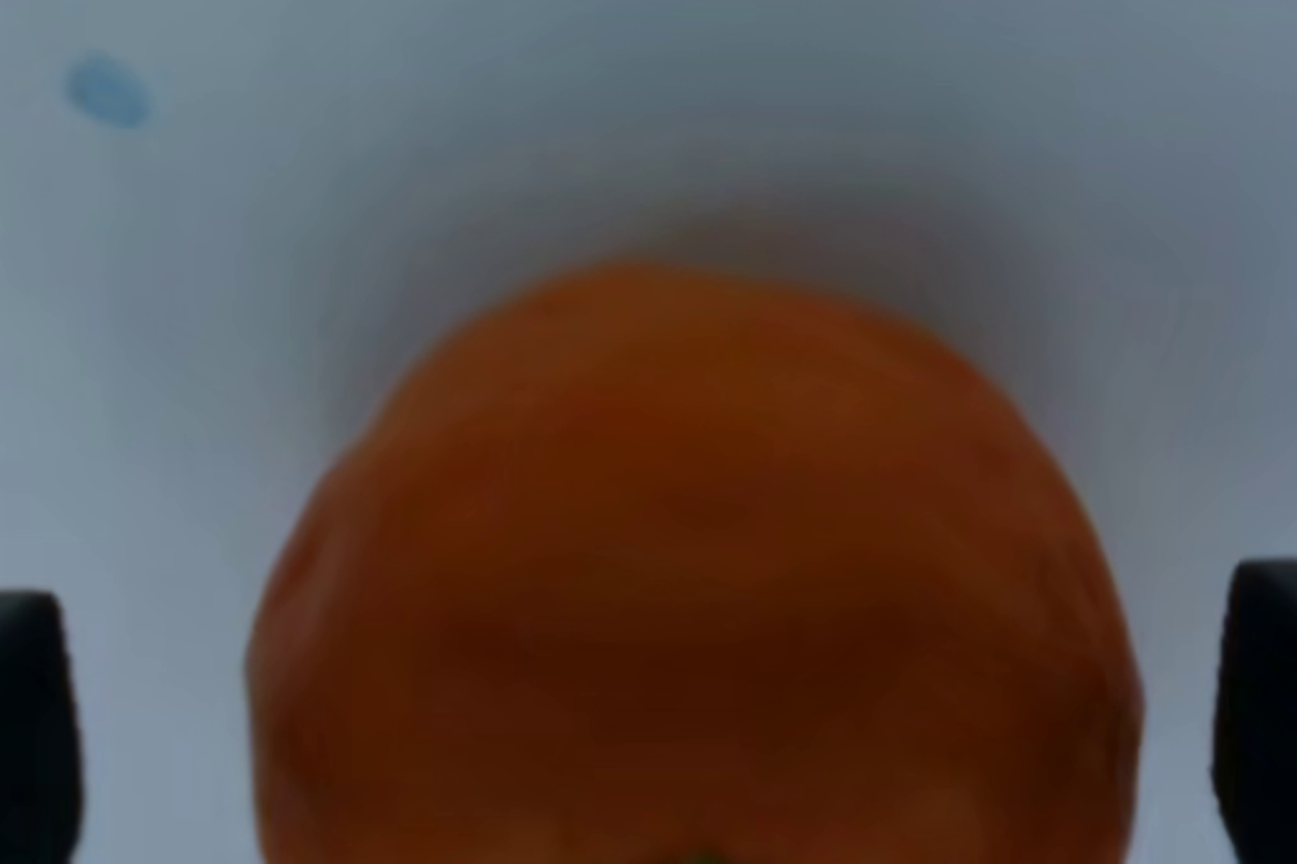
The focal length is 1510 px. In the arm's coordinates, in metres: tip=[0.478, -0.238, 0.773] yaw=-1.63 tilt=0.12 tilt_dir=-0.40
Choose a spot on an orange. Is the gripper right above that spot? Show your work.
Orange: pixel (698, 585)
Going straight down, the gripper lands at: (652, 659)
Offset right in the image ≈ 0.002 m
Offset up in the image ≈ 0.009 m
Image right, in the arm's axes = (cos(yaw), sin(yaw)) = (cos(-1.63), sin(-1.63)) = (-0.059, -0.998)
Image up, in the arm's axes = (-sin(yaw), cos(yaw)) = (0.998, -0.059)
Move = offset right × image right + offset up × image up = 0.002 × (-0.059, -0.998) + 0.009 × (0.998, -0.059) = (0.009, -0.003) m
Goal = tip + move = (0.478, -0.238) + (0.009, -0.003) = (0.487, -0.241) m
Distance to move = √(0.009² + (-0.003)²) = 0.009 m
Lined up (within 0.02 m)? 0.009 < 0.02, so yes
